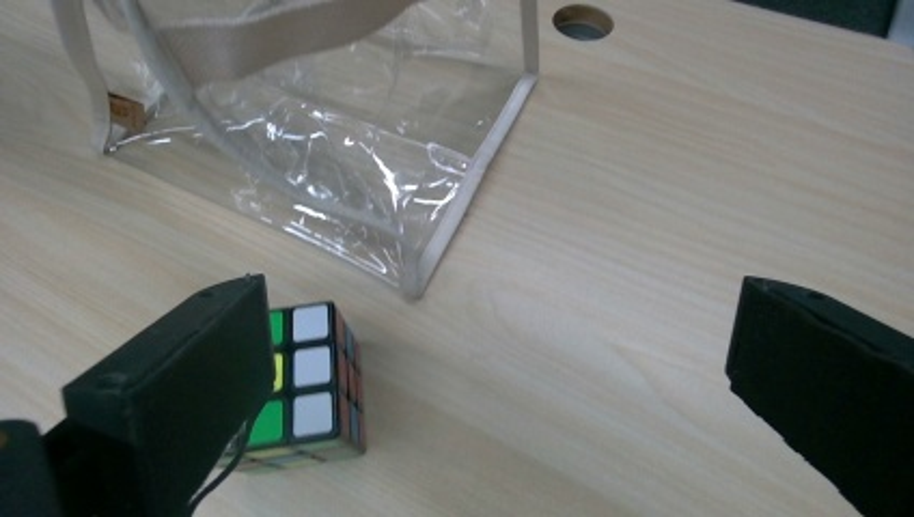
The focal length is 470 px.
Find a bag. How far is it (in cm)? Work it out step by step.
Position in the image: (328, 106)
Edges: (98, 148), (496, 148)
Size in the image = 496 - 98 = 398 px
Real size ≈ 27.1 cm
Depth = focal length × real size / size in the image = 470 × 27.1 / 398 = 32.0 cm
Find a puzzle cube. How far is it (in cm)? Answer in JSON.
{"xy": [309, 425], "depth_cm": 17.3}
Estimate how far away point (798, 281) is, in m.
0.263
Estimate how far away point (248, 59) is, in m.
0.180
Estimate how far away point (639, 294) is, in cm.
26.0
